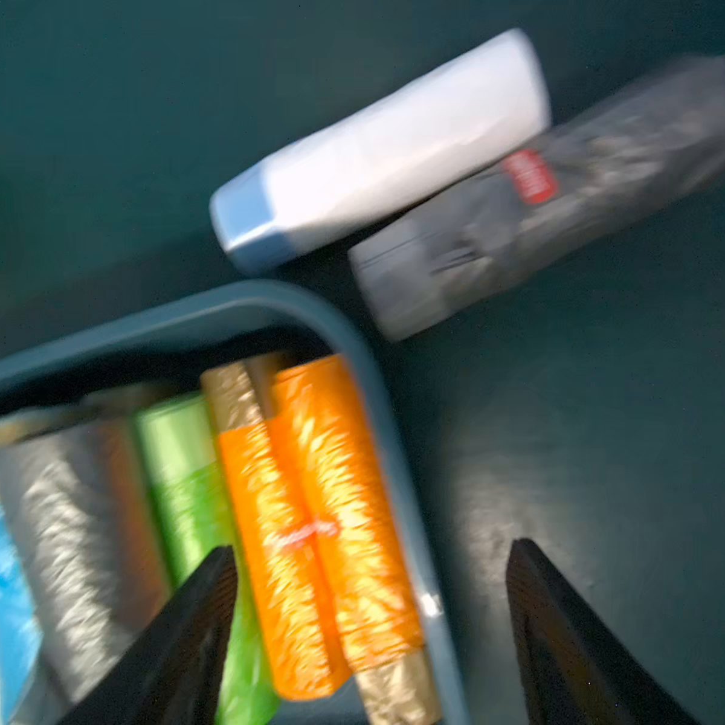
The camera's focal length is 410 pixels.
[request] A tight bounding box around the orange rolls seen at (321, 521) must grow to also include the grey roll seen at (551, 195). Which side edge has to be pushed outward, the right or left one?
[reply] right
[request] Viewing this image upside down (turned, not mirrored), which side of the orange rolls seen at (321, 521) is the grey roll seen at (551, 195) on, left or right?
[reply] left
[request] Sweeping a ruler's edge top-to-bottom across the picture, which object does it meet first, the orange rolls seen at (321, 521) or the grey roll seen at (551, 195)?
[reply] the grey roll
